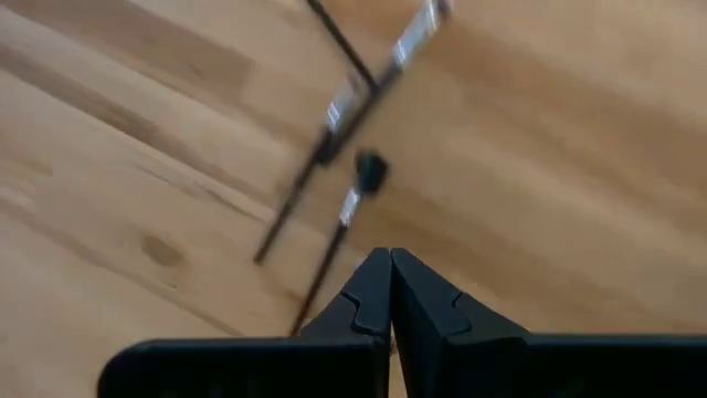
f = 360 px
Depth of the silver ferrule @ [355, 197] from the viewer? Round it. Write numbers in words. twenty-four centimetres
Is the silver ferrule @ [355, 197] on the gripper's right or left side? left
